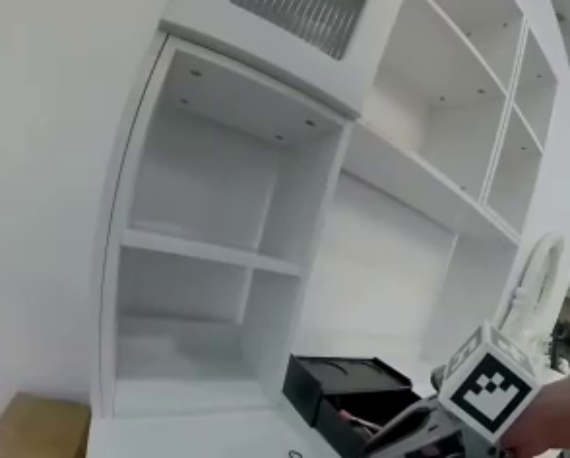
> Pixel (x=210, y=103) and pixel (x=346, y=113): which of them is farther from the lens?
pixel (x=210, y=103)
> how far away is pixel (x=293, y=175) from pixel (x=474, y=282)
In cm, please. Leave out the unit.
70.0
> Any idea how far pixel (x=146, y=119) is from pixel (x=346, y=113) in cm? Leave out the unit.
27.1
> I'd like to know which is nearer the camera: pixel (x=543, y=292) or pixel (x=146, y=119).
pixel (x=146, y=119)
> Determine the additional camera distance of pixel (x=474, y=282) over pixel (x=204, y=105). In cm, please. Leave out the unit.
29.2
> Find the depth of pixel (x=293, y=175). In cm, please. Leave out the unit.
58.5
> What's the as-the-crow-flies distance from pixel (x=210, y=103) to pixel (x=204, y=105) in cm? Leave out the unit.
2.0
